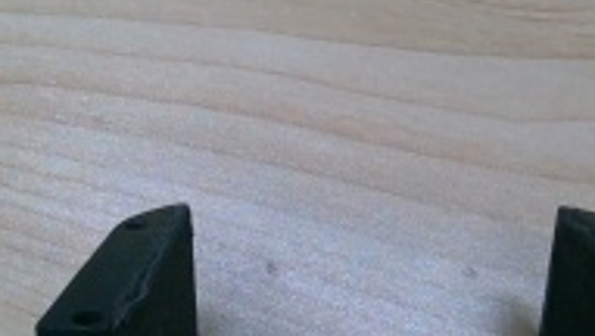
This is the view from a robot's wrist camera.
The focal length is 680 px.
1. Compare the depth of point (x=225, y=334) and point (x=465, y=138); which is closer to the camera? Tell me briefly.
The nearer to the camera, of point (x=225, y=334) and point (x=465, y=138), is point (x=225, y=334).
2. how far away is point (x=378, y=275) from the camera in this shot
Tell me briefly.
The camera sees point (x=378, y=275) at a depth of 111 millimetres.
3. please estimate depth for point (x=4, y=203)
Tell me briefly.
Point (x=4, y=203) appears at a camera distance of 121 millimetres.
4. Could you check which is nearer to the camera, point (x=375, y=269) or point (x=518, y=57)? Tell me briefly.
Looking at point (x=375, y=269) and point (x=518, y=57), the camera sits closer to point (x=375, y=269).
